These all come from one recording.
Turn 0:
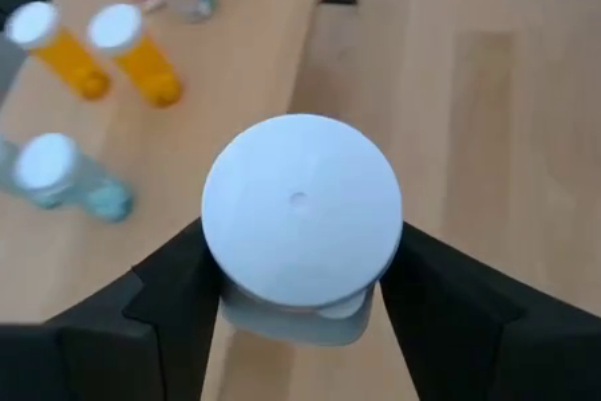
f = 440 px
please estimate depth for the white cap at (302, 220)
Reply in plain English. The white cap at (302, 220) has a depth from the camera of 8.0cm.
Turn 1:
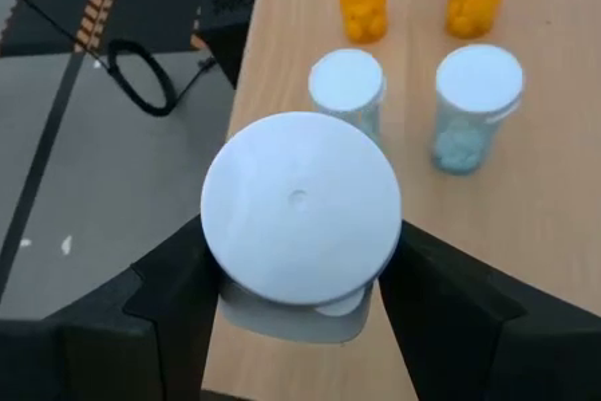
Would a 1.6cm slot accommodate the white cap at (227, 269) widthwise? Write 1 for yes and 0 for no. 0
